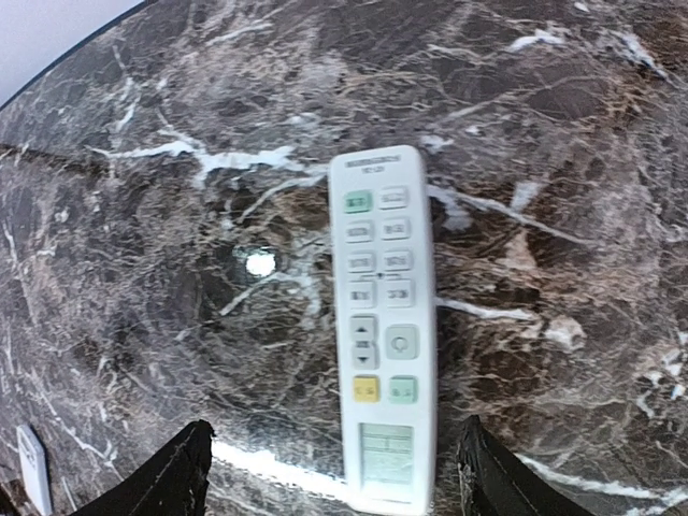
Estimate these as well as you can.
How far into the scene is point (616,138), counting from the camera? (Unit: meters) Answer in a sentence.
Relative to the camera, point (616,138) sits at a depth of 0.113 meters.
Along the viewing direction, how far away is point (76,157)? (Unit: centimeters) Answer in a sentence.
The camera sees point (76,157) at a depth of 24.6 centimeters.
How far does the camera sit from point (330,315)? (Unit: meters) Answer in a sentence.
Seen from the camera, point (330,315) lies at a depth of 0.159 meters.
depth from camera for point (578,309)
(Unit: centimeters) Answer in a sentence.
From where the picture was taken, point (578,309) is about 12.0 centimeters away.
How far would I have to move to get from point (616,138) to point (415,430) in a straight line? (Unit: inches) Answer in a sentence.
The straight-line distance between point (616,138) and point (415,430) is 5.5 inches.
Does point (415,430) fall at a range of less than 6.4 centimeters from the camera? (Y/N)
N.
